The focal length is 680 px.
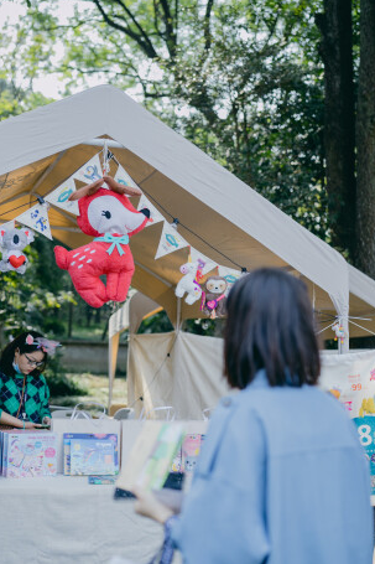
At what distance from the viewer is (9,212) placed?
16.6ft

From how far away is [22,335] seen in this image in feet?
14.0

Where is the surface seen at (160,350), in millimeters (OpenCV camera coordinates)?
(-309, 773, 7651)

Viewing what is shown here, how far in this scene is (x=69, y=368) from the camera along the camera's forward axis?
18282 millimetres

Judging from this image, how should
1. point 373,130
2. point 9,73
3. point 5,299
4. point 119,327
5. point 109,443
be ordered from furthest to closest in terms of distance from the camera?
point 9,73 > point 5,299 > point 119,327 > point 373,130 > point 109,443

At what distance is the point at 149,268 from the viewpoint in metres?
6.89

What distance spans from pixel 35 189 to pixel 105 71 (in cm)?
1083

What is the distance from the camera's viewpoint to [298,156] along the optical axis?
9.00 m

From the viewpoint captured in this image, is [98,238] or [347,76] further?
[347,76]

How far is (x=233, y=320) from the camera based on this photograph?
1.48 metres

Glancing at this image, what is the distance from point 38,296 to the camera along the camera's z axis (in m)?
12.0

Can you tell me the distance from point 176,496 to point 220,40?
903 cm

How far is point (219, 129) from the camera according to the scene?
9676 mm

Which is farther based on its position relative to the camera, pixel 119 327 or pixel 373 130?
pixel 119 327

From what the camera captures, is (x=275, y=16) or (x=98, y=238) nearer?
(x=98, y=238)

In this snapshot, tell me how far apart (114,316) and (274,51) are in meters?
4.18

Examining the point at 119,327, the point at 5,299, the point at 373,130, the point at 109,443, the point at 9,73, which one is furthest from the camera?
the point at 9,73

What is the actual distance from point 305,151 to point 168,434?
7875 millimetres

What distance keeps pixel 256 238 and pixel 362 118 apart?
3749 millimetres

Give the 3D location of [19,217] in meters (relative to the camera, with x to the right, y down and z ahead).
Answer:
(-0.95, -0.36, 3.84)

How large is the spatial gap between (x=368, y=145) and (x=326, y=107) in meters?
1.19

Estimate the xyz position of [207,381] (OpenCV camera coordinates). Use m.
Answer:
(0.20, 0.98, 6.66)

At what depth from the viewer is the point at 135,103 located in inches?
150
